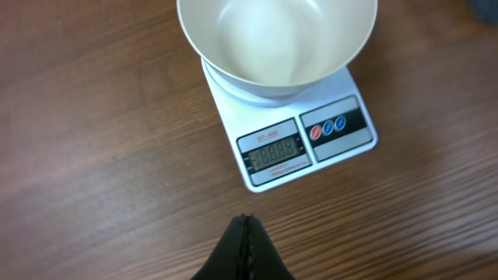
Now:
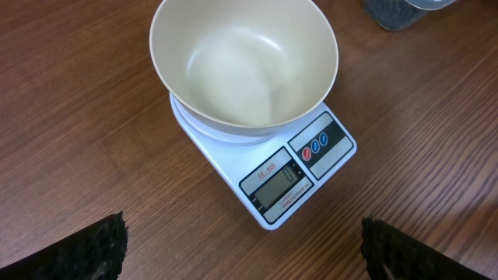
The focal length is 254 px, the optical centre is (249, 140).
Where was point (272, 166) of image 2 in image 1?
[275, 133]
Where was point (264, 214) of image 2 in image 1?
[251, 175]
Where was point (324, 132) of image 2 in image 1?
[344, 116]
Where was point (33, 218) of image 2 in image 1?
[72, 116]
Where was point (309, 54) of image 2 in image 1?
[347, 25]
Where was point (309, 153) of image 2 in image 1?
[318, 132]
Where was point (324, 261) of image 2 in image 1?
[297, 241]
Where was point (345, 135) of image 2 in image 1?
[365, 126]
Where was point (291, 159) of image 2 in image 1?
[297, 132]
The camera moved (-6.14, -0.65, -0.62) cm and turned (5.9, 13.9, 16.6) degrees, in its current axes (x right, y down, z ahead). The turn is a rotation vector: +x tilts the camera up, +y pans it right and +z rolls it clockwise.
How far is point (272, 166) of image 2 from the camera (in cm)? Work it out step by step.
Same point in image 1: (275, 133)
Lens distortion: small
Without the rotation = (275, 133) rotated by (-5.9, -13.9, -16.6) degrees = (215, 161)
Parallax in x = 215 − 272 = -57 px
Pixels from centre = 215 − 249 = -34 px
Depth = (focal length × move right − pixels from centre × move ahead) / parallax = (254 × (-6.14) − (-34) × (-0.62)) / (-57) = (-1559.56 − 21.08) / (-57) = -1580.64 / (-57) = 27.7 cm
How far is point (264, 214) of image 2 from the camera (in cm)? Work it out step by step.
Same point in image 1: (251, 175)
Lens distortion: small
Without the rotation = (251, 175) rotated by (-5.9, -13.9, -16.6) degrees = (203, 210)
Parallax in x = 203 − 264 = -61 px
Pixels from centre = 203 − 249 = -46 px
Depth = (focal length × move right − pixels from centre × move ahead) / parallax = (254 × (-6.14) − (-46) × (-0.62)) / (-61) = (-1559.56 − 28.52) / (-61) = -1588.08 / (-61) = 26.0 cm
